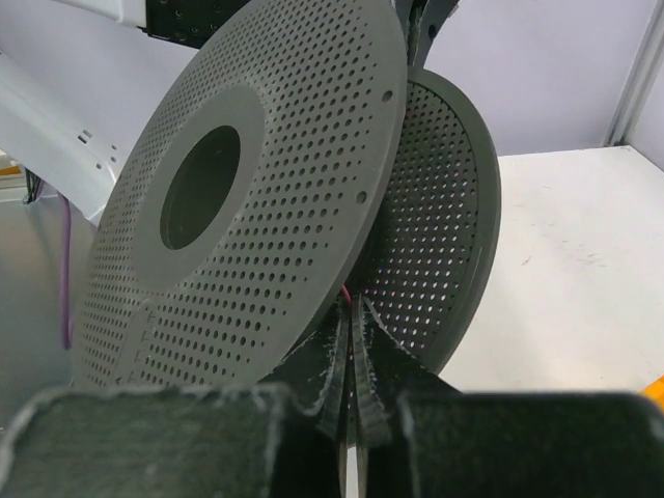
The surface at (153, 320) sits 172 millimetres from the camera.
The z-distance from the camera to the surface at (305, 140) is 144 millimetres.
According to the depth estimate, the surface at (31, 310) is 541 millimetres from the camera.
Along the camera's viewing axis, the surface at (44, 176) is 422 millimetres out.
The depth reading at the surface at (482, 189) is 166 millimetres.
